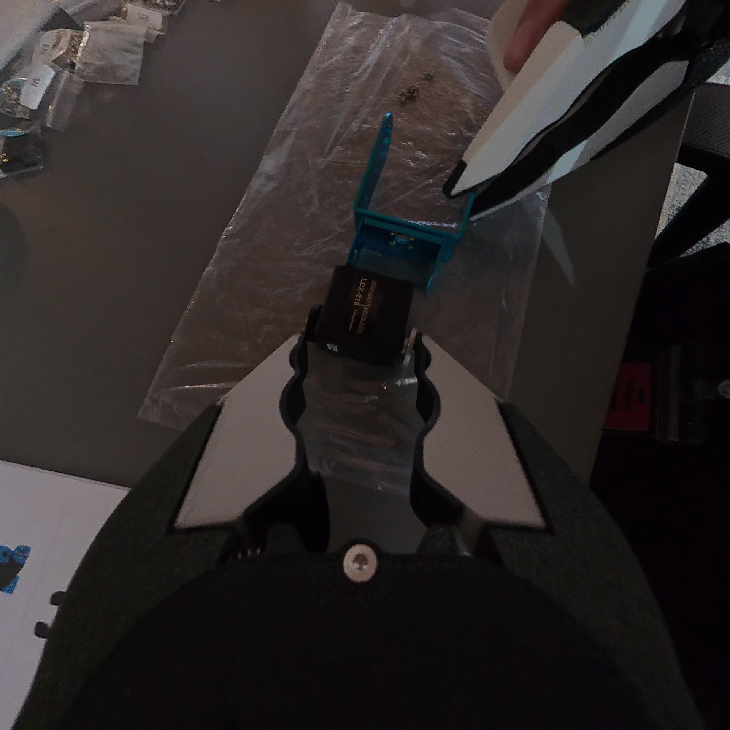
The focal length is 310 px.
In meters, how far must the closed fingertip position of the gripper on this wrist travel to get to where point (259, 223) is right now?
0.097

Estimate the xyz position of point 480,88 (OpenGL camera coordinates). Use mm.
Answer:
(77, 185, -204)

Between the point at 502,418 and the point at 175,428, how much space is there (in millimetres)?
149

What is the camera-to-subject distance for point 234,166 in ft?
0.630

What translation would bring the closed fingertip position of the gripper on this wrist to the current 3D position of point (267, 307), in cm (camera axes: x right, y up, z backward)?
(-5.3, 1.7, -1.5)

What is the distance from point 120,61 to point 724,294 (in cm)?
41.0

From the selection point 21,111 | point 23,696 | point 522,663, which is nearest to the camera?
point 522,663

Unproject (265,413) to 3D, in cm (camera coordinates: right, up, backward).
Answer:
(-2.9, -1.4, -8.8)

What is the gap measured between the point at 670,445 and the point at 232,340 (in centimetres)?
26.7

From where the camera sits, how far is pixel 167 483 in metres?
0.068

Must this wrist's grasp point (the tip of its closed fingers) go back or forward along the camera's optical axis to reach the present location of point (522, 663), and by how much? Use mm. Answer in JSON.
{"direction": "back", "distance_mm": 111}

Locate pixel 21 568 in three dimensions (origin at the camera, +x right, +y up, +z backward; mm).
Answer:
(-154, -91, -137)

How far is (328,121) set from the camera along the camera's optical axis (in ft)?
0.655

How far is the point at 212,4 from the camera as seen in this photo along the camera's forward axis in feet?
0.752

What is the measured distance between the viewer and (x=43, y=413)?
0.509 ft

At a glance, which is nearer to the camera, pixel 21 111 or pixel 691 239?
pixel 21 111

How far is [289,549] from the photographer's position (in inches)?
2.21

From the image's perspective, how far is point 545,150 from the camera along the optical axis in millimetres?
152

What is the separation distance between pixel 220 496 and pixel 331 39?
0.301 m

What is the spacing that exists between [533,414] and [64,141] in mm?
329

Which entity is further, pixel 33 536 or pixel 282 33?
pixel 282 33

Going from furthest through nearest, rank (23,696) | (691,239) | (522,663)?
(691,239) → (23,696) → (522,663)

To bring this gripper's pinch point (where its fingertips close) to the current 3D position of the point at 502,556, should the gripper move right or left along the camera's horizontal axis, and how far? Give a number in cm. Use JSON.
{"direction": "right", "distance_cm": 2.5}

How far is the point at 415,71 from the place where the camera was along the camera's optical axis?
0.686ft

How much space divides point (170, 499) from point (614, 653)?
82 mm

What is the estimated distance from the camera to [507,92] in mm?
124

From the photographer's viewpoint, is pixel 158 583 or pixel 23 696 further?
pixel 23 696
